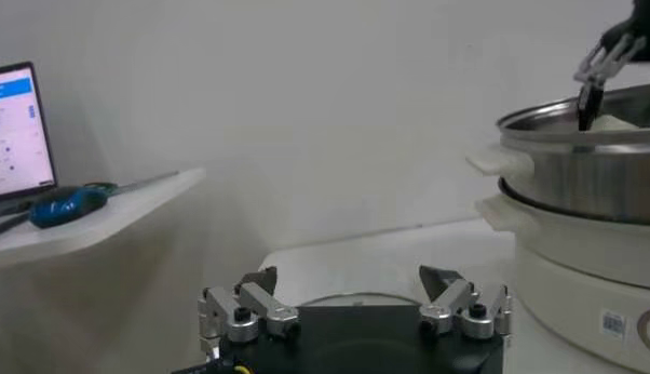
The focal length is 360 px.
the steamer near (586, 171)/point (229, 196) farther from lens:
point (229, 196)
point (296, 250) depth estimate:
73.4 cm
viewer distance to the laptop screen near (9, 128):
66.0 cm
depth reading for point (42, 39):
69.8 cm
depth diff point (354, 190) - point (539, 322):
33.0 cm
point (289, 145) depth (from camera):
70.4 cm
